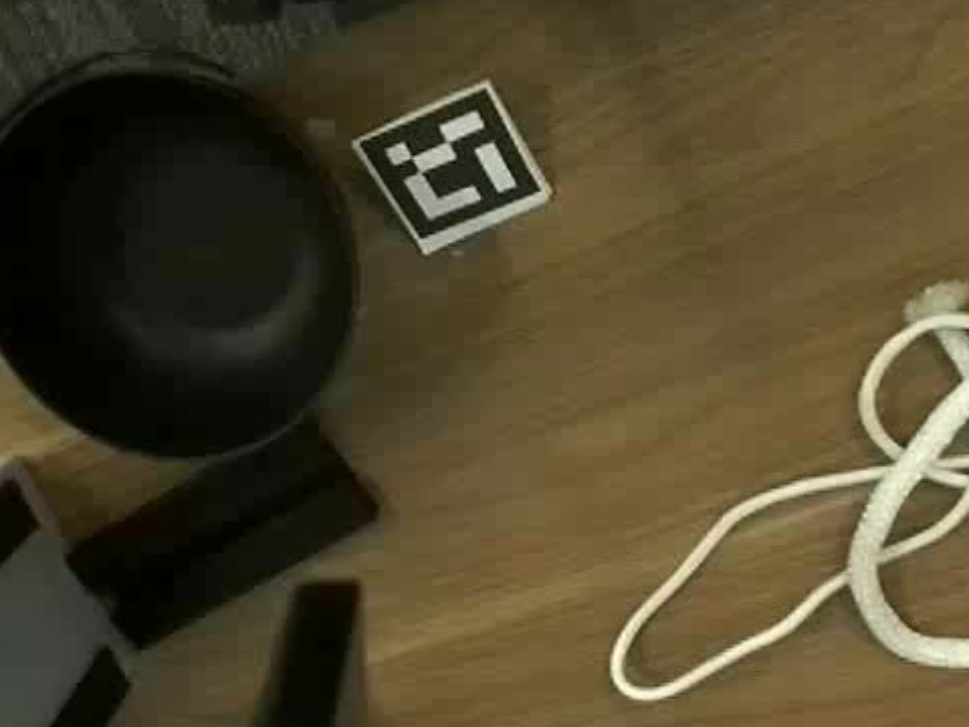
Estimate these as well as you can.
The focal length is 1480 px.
Input: distance camera the black bowl @ <170, 263>
Answer in cm.
Output: 70.0
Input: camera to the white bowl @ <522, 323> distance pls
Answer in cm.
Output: not in this picture
